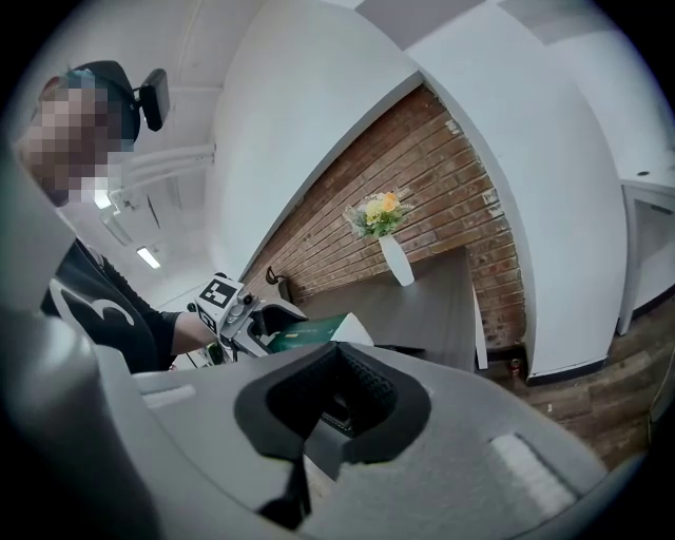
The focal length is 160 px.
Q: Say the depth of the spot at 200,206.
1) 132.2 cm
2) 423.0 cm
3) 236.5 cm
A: 3
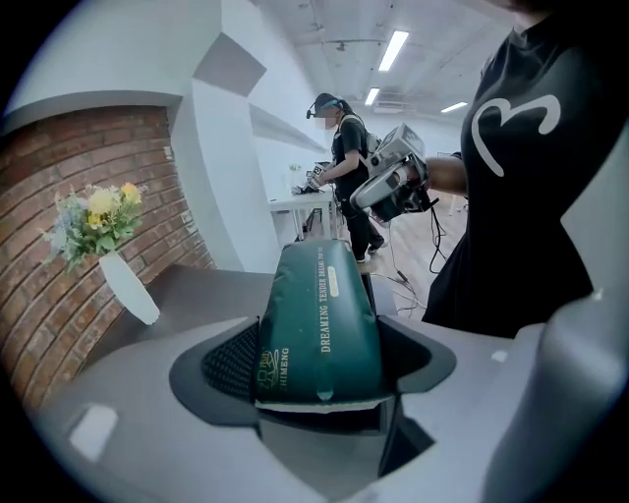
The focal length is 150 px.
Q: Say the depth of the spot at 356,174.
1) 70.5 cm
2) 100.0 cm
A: 2
